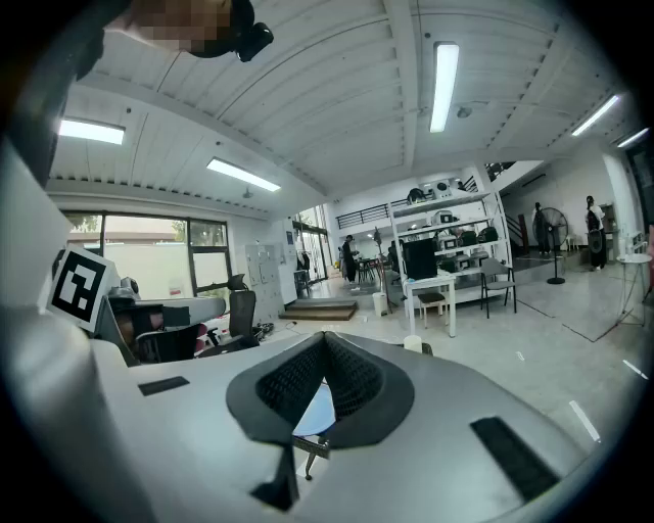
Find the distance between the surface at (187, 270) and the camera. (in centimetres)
around 237.5 cm
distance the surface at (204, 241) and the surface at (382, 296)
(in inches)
around 148.2 in
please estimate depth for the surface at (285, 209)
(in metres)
around 3.947 m
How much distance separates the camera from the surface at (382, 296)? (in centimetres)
around 266.2 cm
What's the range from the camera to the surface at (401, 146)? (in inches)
around 84.0 in
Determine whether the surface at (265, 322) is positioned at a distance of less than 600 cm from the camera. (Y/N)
Y
